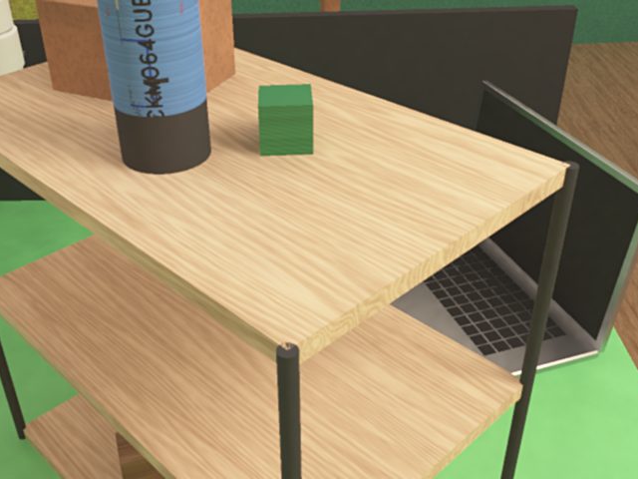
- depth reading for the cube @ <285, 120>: 19 inches
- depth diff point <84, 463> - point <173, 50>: 12 inches
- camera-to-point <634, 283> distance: 88 inches
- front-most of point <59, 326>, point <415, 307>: point <59, 326>
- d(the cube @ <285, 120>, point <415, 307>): 21 inches
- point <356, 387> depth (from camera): 23 inches
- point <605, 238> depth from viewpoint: 34 inches
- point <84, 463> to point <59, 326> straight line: 7 inches
